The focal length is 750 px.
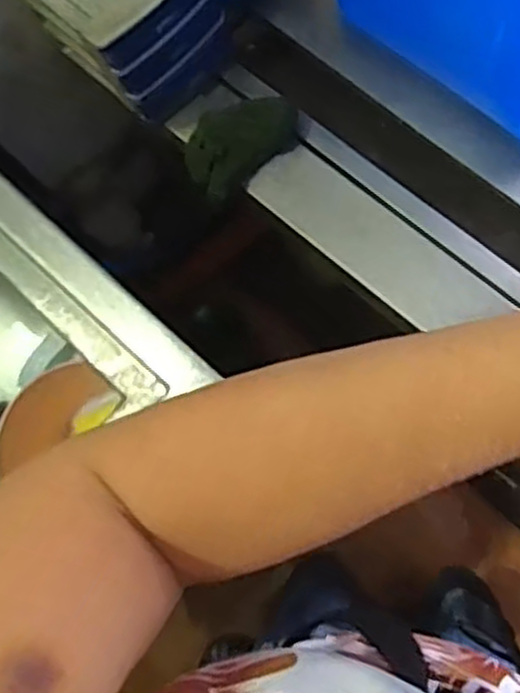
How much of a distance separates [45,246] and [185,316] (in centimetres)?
59.0

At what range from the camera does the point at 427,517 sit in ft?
4.365

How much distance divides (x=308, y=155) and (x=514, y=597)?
0.927 m

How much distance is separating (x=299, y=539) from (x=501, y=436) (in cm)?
8.3

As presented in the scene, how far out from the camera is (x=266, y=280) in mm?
1299

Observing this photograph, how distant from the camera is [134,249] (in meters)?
1.223

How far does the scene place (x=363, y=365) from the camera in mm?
285

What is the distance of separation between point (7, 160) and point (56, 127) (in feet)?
0.242

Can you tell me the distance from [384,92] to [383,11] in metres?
0.093

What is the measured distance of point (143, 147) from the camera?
1120mm

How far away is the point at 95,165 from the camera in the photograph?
1.089 meters

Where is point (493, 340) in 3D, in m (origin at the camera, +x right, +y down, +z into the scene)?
(0.088, -0.003, 0.275)

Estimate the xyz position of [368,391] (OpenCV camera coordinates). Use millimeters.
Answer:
(41, 15, 278)

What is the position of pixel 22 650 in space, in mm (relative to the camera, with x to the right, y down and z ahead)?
(-60, 77, 225)

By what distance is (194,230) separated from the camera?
1248mm

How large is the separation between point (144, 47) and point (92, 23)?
0.169 feet

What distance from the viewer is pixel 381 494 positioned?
283 millimetres

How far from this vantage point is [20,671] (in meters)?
0.222
